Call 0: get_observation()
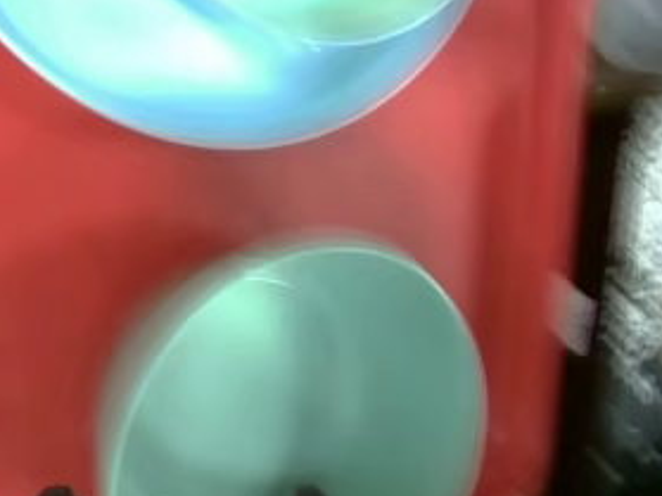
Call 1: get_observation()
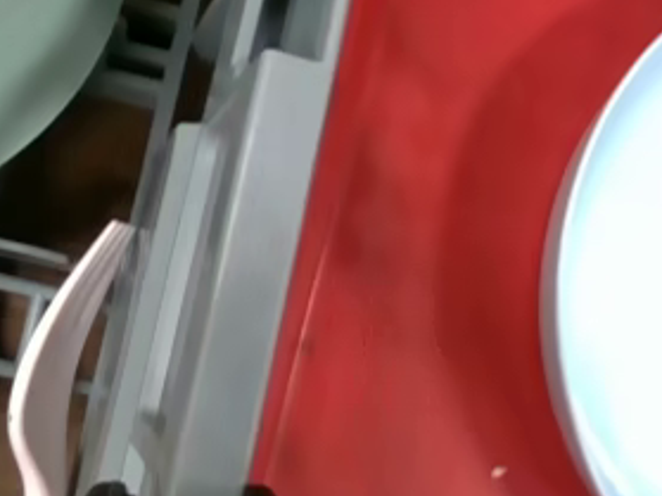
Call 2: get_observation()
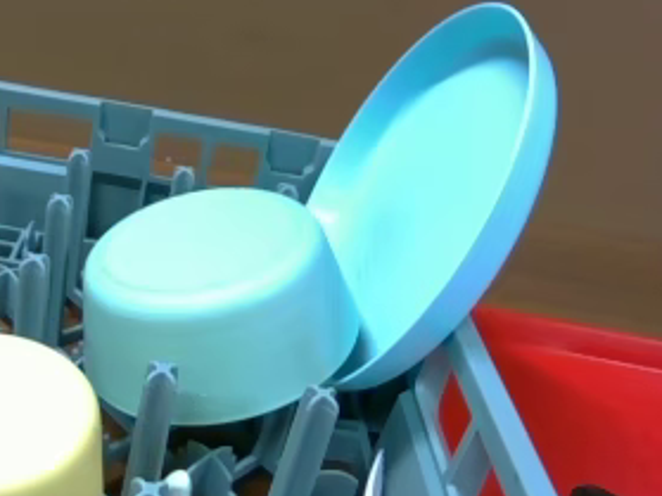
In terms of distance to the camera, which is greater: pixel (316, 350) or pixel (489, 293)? Between pixel (316, 350) and pixel (489, 293), the greater distance from the camera belongs to pixel (489, 293).
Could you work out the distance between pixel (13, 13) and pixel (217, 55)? The distance separating pixel (13, 13) and pixel (217, 55) is roughly 15.0 cm.
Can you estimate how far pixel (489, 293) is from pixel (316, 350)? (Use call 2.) From pixel (316, 350) to pixel (489, 293) it is 28.4 cm.
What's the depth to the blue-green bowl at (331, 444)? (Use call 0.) The blue-green bowl at (331, 444) is at a depth of 25.8 cm.
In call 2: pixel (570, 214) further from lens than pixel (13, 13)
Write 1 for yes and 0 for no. 1
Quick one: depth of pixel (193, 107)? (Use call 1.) Measured from the camera, pixel (193, 107) is 18.6 cm away.
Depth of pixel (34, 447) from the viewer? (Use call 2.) Looking through the camera, pixel (34, 447) is about 16.4 cm away.
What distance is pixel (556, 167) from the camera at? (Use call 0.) Along the camera's viewing axis, pixel (556, 167) is 30.2 cm out.
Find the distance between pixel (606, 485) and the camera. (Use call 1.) Seen from the camera, pixel (606, 485) lies at a depth of 20.9 cm.
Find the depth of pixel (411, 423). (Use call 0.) Pixel (411, 423) appears at a camera distance of 25.5 cm.
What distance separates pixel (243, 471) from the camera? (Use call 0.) Pixel (243, 471) lies at roughly 24.2 cm from the camera.
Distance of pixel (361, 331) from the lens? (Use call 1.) The camera depth at pixel (361, 331) is 20.4 cm.
